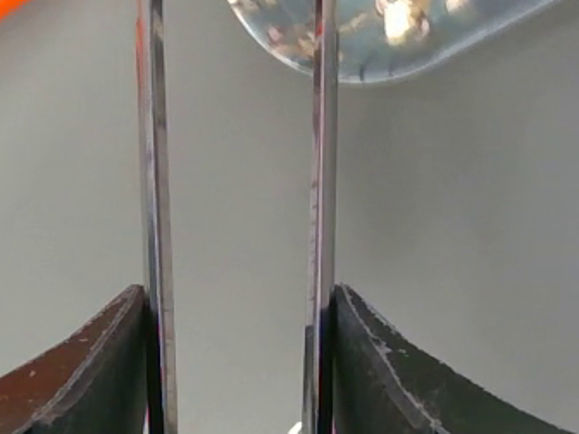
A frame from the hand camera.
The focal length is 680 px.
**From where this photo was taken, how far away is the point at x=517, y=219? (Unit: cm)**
22.0

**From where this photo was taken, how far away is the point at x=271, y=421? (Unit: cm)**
25.7

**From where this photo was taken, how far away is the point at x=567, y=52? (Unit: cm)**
20.5

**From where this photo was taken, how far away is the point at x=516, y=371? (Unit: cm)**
23.1

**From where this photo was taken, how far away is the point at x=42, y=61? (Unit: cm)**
24.4

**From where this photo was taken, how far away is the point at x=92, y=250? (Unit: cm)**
25.8

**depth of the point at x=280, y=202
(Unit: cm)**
23.6

